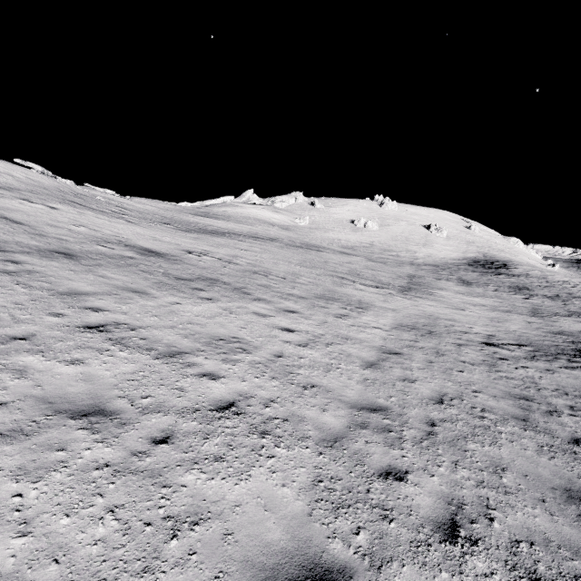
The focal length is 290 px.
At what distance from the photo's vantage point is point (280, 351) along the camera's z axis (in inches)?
340

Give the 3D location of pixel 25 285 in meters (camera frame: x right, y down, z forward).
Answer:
(-7.59, -0.14, 8.34)

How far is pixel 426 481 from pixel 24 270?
40.2ft

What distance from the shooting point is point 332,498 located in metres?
4.39

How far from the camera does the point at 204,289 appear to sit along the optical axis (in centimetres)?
1201

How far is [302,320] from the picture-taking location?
11.5 m

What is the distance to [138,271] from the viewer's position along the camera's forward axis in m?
11.9

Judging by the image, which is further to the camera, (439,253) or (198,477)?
(439,253)

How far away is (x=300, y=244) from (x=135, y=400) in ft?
114

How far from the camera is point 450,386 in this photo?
8.97 meters

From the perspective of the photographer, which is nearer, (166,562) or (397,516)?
(166,562)

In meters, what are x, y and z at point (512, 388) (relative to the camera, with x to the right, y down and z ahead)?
(7.42, 3.26, 9.71)

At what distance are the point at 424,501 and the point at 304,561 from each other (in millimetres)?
2309

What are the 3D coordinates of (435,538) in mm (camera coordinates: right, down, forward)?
(2037, 3492, 4086)

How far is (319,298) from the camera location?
50.1 ft

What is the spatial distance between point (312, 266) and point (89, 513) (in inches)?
842

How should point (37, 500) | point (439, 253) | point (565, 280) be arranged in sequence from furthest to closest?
point (439, 253) → point (565, 280) → point (37, 500)

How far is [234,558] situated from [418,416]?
5263 millimetres

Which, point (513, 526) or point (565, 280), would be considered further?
point (565, 280)

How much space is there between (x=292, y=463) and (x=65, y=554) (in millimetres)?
3012

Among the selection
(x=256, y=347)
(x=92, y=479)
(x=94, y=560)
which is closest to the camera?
(x=94, y=560)

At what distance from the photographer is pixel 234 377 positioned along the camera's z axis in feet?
22.4

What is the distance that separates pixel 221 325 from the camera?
9297 mm
